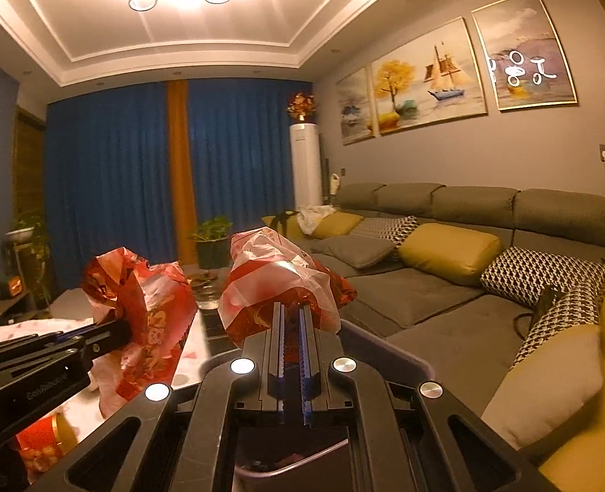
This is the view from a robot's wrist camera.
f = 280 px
> What's the camera's distance to the point at <267, 175>, in mm? Just the number.
3326
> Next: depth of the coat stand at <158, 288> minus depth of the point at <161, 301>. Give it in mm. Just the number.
Coat stand not visible.
> depth from camera for the open dark grey trash bin at <387, 351>
Give it in mm. Just the number.
311
